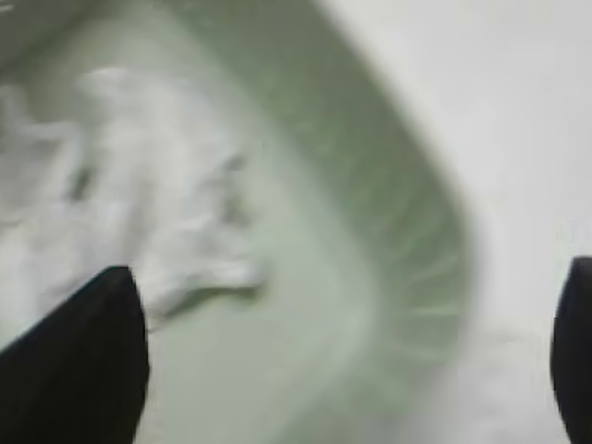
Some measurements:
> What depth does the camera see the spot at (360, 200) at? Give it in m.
Around 0.330 metres.
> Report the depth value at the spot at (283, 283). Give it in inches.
The spot at (283, 283) sits about 12.7 inches away.
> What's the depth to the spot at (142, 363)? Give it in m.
Approximately 0.122 metres.
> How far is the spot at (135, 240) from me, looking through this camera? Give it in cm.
Close to 32.6 centimetres.
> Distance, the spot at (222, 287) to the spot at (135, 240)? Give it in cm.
I get 4.2 centimetres.
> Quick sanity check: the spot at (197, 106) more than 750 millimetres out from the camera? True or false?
False
